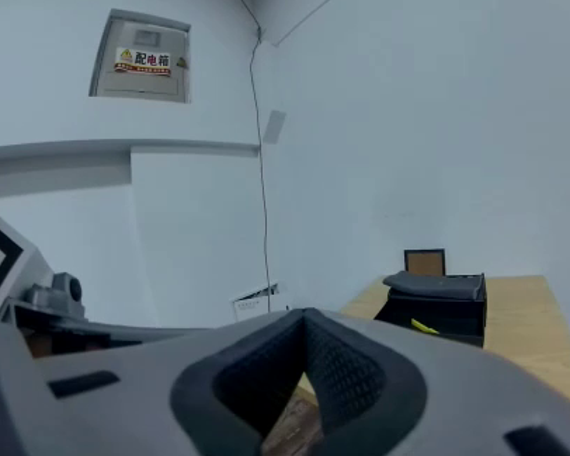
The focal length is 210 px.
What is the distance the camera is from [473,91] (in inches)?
17.51

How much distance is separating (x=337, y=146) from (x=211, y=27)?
1101 mm

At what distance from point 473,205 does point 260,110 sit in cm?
111.8

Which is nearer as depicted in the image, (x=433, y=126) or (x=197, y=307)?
(x=433, y=126)

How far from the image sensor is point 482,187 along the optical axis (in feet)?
1.64

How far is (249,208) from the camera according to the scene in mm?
1136

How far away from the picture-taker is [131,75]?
0.74m

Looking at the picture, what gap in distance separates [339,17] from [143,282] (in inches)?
60.44

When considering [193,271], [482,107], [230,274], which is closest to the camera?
[482,107]

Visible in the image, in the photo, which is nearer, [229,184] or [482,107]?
[482,107]

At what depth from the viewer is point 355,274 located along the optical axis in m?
0.94

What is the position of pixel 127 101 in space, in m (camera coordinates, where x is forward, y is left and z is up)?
(0.719, 0.701, 0.528)

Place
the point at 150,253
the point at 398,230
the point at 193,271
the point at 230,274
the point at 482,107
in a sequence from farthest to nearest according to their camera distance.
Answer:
the point at 230,274, the point at 193,271, the point at 150,253, the point at 398,230, the point at 482,107

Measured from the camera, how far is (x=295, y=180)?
3.692 feet

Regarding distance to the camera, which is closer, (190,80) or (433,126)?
(433,126)

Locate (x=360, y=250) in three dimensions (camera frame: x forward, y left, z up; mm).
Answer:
(900, -329, -103)

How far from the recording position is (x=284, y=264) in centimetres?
123.5

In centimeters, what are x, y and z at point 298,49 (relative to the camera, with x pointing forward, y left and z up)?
(94.2, -5.8, 98.6)

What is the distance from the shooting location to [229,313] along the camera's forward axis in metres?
1.05

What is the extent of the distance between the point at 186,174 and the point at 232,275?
21.30 inches

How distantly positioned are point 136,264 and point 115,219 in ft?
0.69

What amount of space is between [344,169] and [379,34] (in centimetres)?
61.2

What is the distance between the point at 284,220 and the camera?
1.25 meters
